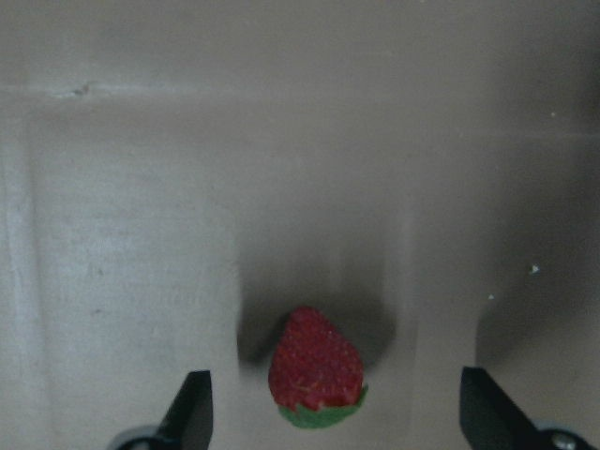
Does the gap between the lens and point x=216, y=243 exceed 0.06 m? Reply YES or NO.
YES

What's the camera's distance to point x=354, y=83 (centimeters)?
about 14.0 cm

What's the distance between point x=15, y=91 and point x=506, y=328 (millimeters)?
about 186 mm

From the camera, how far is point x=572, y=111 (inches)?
about 5.6 in

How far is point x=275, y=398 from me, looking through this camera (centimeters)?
about 13.9 cm

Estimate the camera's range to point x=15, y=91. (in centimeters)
about 14.1 cm

